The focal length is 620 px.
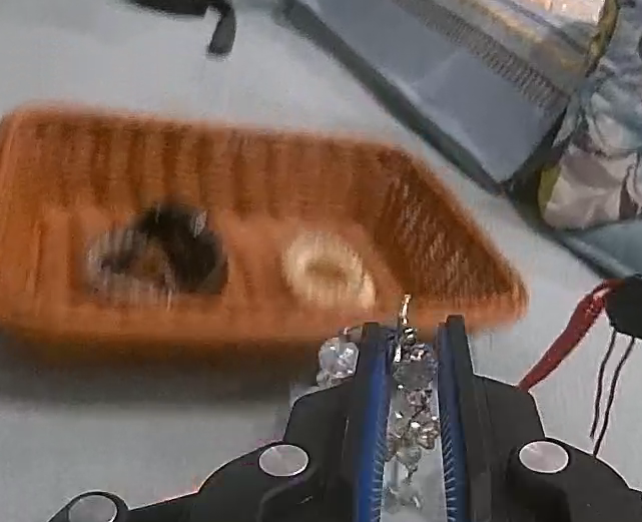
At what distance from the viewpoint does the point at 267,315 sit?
265mm

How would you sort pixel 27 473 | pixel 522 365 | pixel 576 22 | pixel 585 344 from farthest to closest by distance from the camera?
pixel 576 22
pixel 585 344
pixel 522 365
pixel 27 473

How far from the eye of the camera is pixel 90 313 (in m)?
0.235

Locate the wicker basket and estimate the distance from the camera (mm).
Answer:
(36,297), 232 mm

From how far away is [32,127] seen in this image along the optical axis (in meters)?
0.344

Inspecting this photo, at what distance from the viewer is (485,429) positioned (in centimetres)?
9.0

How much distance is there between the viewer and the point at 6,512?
0.691ft

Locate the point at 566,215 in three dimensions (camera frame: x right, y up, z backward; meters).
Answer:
(0.239, 0.042, -0.569)

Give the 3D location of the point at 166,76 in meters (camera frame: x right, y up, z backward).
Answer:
(-0.178, 0.201, -0.656)

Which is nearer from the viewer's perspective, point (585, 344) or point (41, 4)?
point (585, 344)

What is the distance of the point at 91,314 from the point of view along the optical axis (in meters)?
0.236

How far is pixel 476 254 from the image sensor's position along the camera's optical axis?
0.362m

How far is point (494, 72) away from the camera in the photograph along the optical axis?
69.0 cm

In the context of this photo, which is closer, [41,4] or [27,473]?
[27,473]

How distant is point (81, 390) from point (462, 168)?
1.752 feet

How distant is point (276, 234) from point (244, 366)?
0.410 feet

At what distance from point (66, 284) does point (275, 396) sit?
0.416ft

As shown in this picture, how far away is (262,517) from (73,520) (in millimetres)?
26

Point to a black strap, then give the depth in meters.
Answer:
(185, 1), 0.957 meters
